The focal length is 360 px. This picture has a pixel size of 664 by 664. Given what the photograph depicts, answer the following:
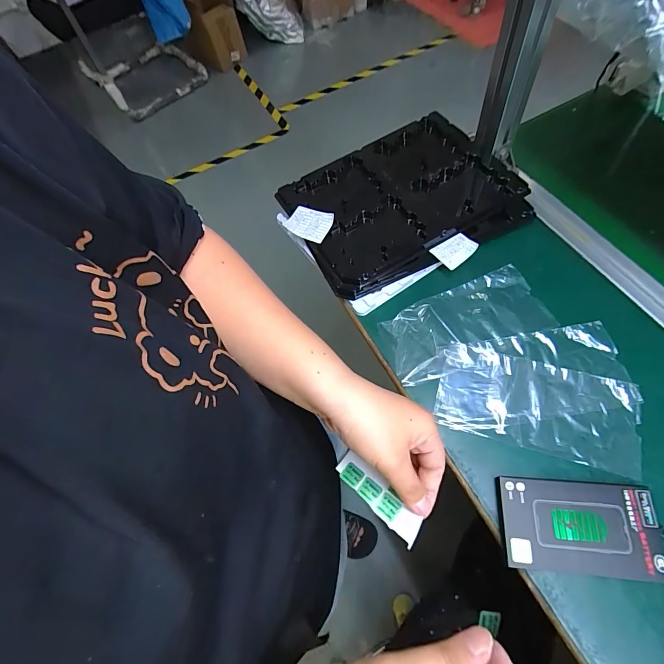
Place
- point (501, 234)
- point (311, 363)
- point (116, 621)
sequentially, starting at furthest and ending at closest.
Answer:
point (501, 234)
point (311, 363)
point (116, 621)

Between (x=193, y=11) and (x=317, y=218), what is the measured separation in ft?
7.769

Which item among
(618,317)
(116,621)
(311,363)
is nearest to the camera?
(116,621)

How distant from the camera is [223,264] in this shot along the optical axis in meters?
0.292

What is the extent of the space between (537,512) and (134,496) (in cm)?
34.2

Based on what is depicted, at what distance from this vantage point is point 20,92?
15.3 centimetres

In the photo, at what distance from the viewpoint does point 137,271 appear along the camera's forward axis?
192 millimetres

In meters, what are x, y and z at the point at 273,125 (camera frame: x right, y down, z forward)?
(-0.315, -1.130, 2.014)

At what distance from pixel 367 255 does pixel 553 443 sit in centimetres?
29.8

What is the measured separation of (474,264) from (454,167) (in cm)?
16.3

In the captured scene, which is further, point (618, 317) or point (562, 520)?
point (618, 317)

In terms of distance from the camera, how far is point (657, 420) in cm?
36.2

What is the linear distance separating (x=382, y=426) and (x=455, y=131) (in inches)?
19.23

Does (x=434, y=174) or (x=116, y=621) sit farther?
(x=434, y=174)

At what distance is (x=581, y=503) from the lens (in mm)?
325

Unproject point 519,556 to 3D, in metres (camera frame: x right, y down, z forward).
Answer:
(0.170, 0.202, 0.315)

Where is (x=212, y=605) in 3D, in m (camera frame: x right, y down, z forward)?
(-0.058, 0.135, 0.179)

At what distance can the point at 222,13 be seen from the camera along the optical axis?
2.044m

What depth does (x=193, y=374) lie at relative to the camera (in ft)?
0.625

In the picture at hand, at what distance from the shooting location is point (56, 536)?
132 millimetres

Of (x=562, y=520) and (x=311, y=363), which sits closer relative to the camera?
(x=311, y=363)

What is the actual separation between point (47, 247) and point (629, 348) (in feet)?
1.698

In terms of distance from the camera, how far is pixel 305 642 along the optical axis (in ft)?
0.949
